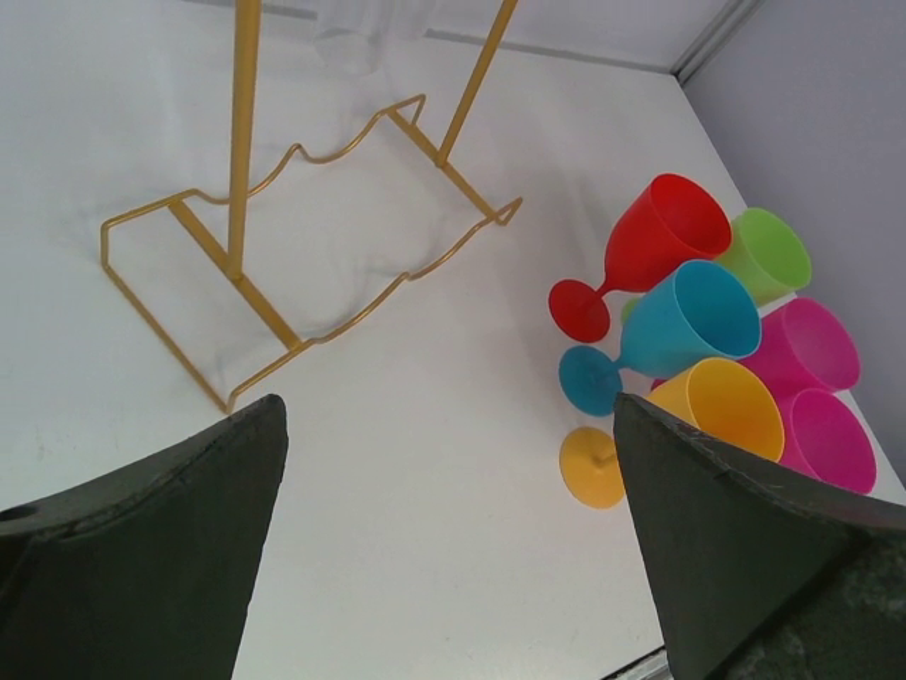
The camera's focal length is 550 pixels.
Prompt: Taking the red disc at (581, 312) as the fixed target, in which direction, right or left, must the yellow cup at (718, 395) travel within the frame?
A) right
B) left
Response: B

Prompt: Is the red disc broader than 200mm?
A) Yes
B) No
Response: B

